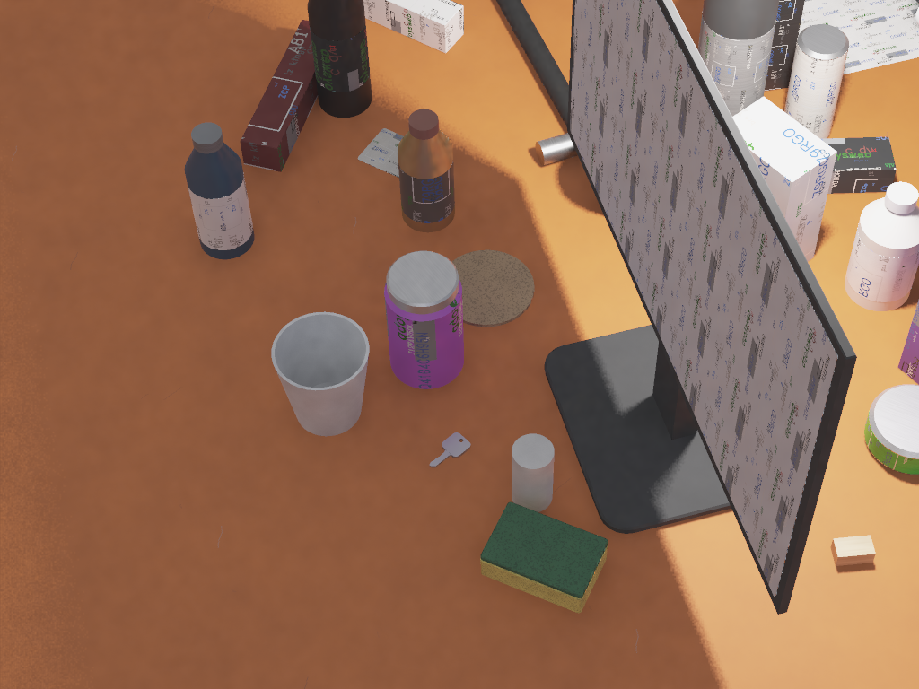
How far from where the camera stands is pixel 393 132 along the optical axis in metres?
1.901

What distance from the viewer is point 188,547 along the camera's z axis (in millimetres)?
1590

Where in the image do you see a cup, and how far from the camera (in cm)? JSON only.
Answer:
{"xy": [323, 364], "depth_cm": 167.7}

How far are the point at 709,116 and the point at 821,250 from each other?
1.806 feet

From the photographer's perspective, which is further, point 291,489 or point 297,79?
point 297,79

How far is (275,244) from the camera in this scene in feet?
5.933

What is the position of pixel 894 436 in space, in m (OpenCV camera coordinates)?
(0.404, 0.086, 1.606)

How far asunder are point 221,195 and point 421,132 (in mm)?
209

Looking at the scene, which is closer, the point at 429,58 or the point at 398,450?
the point at 398,450

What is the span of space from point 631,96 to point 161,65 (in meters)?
0.709

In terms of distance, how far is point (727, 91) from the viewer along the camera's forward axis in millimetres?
1823

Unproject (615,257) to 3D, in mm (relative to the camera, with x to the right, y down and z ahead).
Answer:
(161, -90, 1788)

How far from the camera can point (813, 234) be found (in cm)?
174.4

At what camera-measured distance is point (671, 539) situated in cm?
158.5

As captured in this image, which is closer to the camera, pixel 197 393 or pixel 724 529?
pixel 724 529

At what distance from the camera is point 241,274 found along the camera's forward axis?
1.784m

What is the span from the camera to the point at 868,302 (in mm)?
1733

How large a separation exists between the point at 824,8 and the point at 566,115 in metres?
0.360
